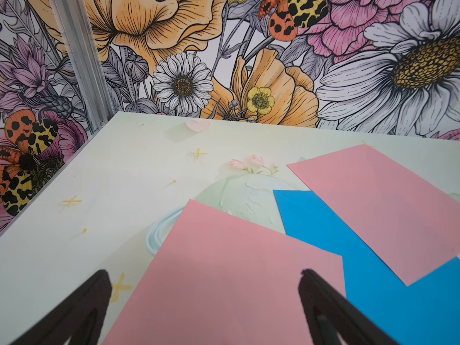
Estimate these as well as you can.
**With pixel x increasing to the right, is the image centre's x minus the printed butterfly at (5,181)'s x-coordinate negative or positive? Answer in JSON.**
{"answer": "positive"}

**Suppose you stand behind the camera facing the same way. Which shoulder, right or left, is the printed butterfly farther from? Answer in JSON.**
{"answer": "right"}

